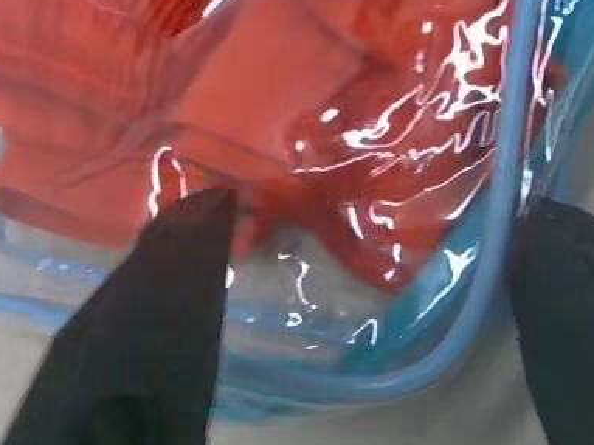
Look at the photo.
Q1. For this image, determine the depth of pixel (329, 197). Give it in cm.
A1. 11.1 centimetres or so.

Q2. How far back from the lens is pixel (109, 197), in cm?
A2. Depth: 14.5 centimetres.

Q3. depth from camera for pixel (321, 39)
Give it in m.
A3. I'd estimate 0.111 metres.

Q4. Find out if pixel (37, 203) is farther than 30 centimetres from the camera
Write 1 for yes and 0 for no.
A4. 0

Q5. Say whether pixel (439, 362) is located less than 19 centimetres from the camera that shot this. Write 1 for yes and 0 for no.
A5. 1

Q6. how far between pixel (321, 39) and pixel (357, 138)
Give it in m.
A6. Somewhere around 0.020 metres.

